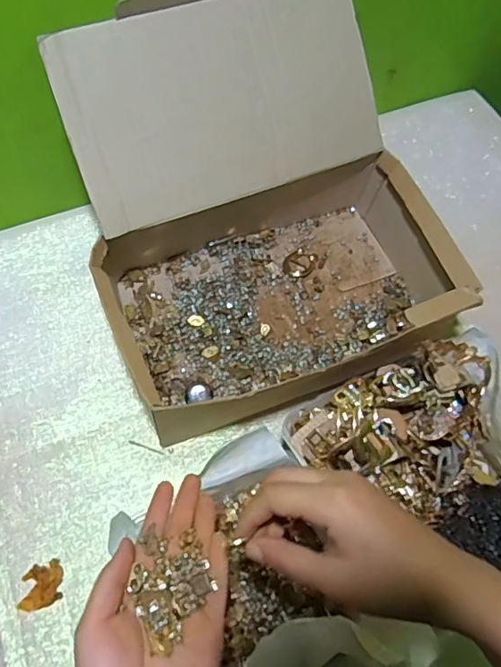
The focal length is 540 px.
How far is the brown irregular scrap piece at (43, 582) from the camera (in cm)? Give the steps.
Edges: (35, 564), (35, 611)
Physical span ≈ 4.1 cm
Apparent span = 611 - 564 = 47 px
Depth = focal length * physical span / apparent span = 540 * 4.1 / 47 = 47.1 cm
